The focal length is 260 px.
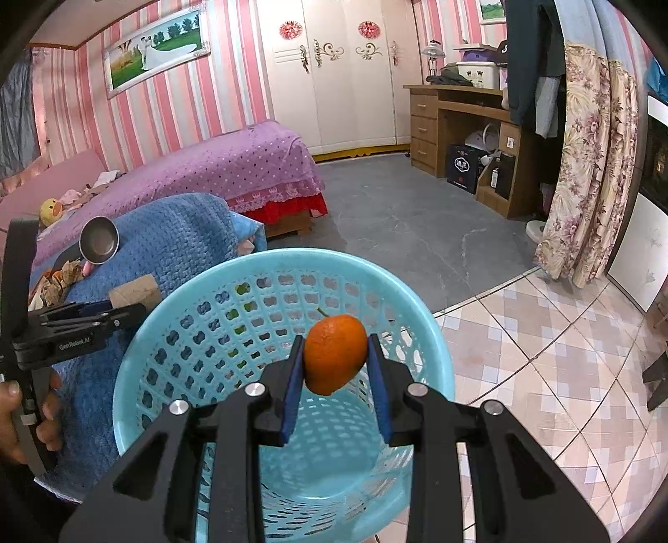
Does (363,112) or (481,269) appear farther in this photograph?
(363,112)

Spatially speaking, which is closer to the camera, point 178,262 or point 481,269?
point 178,262

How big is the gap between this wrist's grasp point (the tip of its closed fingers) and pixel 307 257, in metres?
0.123

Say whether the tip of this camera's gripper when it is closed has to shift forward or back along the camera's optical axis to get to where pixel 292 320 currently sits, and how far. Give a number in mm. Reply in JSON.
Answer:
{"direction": "forward", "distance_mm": 153}

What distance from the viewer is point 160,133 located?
2089 millimetres

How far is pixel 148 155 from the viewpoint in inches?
85.46

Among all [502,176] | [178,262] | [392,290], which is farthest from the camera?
[502,176]

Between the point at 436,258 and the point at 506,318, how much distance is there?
0.393 meters

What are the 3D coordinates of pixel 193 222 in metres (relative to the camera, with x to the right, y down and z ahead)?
(-0.258, -0.094, 0.411)

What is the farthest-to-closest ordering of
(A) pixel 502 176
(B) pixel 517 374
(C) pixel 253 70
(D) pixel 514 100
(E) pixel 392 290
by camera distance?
(C) pixel 253 70, (A) pixel 502 176, (D) pixel 514 100, (B) pixel 517 374, (E) pixel 392 290

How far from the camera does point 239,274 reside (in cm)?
24.4

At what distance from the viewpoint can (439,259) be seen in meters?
1.012

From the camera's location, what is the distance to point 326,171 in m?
2.086

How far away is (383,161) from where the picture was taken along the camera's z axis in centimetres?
219.7

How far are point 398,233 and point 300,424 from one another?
1031 mm

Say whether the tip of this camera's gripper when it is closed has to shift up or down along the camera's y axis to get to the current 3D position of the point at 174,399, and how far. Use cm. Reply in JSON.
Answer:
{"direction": "down", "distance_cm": 8.3}

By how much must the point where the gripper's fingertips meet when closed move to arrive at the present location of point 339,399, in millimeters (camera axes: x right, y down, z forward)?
(5, 145, 212)

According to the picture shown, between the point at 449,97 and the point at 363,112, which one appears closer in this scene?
the point at 449,97

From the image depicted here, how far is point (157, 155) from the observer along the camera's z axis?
2219 millimetres

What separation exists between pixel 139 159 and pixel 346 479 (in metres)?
3.397

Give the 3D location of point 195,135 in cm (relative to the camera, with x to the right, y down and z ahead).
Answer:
(-156.6, -155.1, 227.3)

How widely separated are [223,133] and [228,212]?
2557 millimetres

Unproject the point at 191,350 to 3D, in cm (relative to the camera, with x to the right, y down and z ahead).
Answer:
(-14.7, 7.8, 22.7)

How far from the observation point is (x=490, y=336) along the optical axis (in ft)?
2.245

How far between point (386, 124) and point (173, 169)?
6.927 ft

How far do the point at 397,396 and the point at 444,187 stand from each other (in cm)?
183.5

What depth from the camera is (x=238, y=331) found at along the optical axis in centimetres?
27.4
